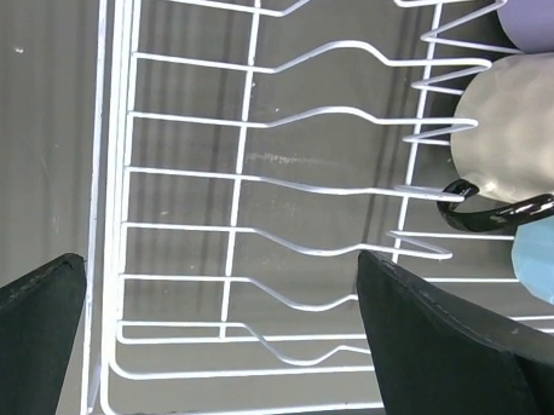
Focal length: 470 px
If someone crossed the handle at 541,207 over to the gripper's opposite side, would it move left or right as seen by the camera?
Left.

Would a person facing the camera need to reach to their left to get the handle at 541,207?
Yes.

